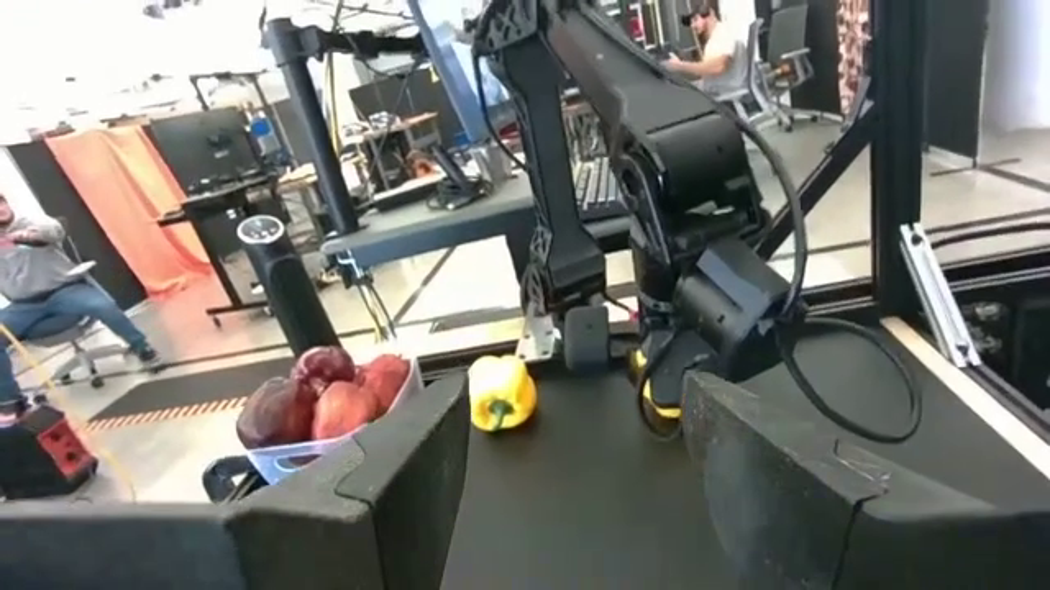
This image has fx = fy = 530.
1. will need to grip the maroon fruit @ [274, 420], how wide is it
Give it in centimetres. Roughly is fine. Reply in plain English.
Measured across, the maroon fruit @ [274, 420] comes to 7 cm.
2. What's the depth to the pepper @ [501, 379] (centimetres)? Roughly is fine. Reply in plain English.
The pepper @ [501, 379] sits 56 cm from the camera.
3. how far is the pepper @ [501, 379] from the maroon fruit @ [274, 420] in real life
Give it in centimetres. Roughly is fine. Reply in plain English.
The distance from the maroon fruit @ [274, 420] to the pepper @ [501, 379] is 22 cm.
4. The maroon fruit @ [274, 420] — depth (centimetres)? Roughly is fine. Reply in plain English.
Along the camera's viewing axis, the maroon fruit @ [274, 420] is 51 cm out.
